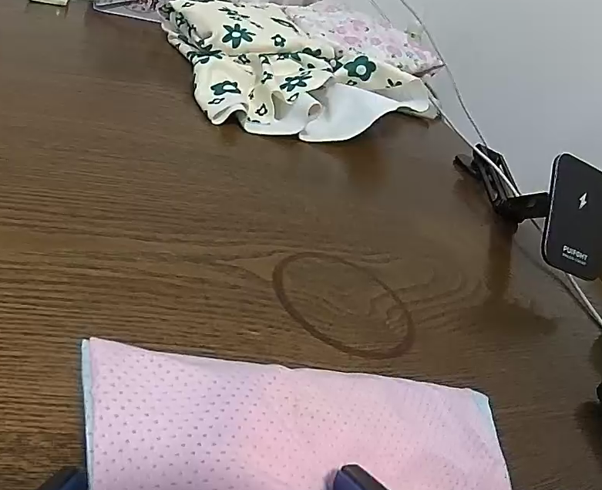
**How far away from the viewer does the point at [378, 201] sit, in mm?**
Estimated at 423 millimetres.

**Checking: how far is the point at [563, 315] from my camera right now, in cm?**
Close to 39.9 centimetres.

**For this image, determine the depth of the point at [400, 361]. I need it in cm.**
That's 26.9 centimetres.

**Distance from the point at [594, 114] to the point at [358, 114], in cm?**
About 69.7 centimetres.

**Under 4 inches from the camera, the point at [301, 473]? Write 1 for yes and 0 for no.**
0

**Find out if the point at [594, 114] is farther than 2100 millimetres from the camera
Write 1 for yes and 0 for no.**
0

